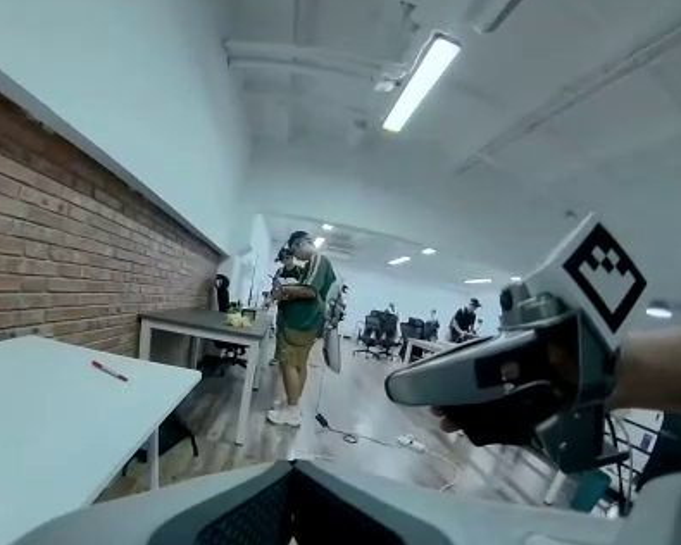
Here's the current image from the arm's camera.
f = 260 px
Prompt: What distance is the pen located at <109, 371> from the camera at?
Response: approx. 0.41 meters

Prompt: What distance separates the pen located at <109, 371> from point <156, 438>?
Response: approx. 0.25 meters

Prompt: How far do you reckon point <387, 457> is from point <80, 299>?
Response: approx. 2.12 meters

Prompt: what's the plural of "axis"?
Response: Axes

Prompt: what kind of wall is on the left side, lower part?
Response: Exposed brick

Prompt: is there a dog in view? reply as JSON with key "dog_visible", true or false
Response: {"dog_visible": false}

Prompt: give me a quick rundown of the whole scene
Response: It's a bright indoor workspace with white tables, office chairs and a brick-and-white wall on the left. A person in a green top and tan shorts stands by a table, with other people further back. A gripper-like device with a black-and-white square marker is held up on the right.

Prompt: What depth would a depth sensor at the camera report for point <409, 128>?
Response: approx. 3.19 meters

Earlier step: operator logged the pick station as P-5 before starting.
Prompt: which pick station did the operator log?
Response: The operator logged pick station P-5.

